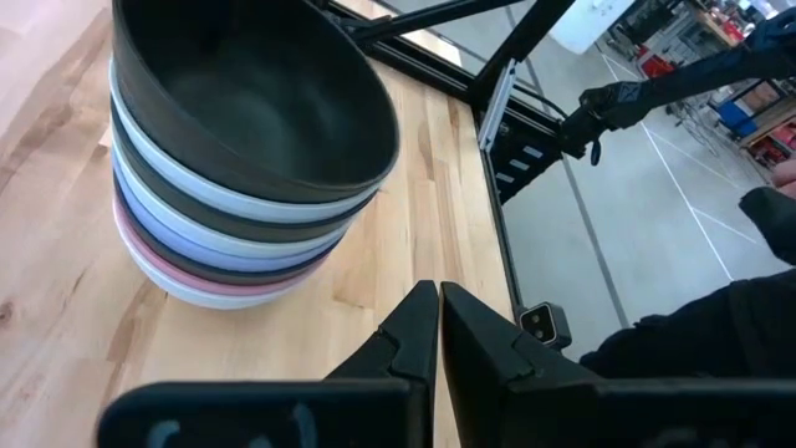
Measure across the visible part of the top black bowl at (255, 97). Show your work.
Real size ≈ 14.0 cm
Opposite edges: (124, 101), (389, 101)
Size in pixels = 389 − 124 = 265 px
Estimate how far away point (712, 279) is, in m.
2.915
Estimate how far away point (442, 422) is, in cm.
36.4
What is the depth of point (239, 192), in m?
0.170
